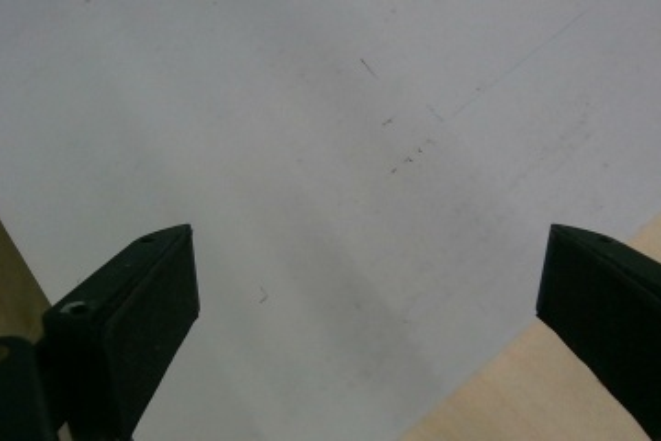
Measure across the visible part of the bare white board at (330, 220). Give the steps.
Actual size ≈ 38.1 cm
Edges: (2, 220), (645, 220)
Size in pixels = 645 - 2 = 643 px
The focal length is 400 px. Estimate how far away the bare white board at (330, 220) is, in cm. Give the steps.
Distance = focal length × actual size / size in pixels = 400 × 38.1 / 643 = 23.7 cm
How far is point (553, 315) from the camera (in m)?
0.09
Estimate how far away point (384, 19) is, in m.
0.26
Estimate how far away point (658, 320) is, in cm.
6.5
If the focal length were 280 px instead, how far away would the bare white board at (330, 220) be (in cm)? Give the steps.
Distance = focal length × actual size / size in pixels = 280 × 38.1 / 643 = 16.6 cm
